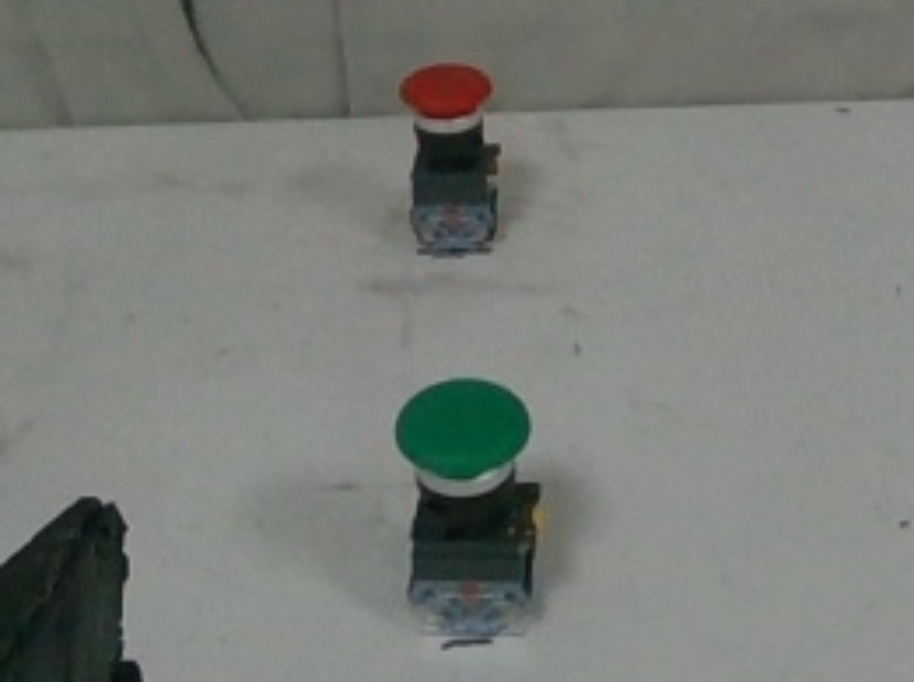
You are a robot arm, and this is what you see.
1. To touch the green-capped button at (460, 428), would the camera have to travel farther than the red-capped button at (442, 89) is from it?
no
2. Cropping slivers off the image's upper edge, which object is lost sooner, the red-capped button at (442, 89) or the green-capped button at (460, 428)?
the red-capped button
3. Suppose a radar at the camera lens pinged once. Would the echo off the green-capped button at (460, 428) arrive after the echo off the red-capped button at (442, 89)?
no
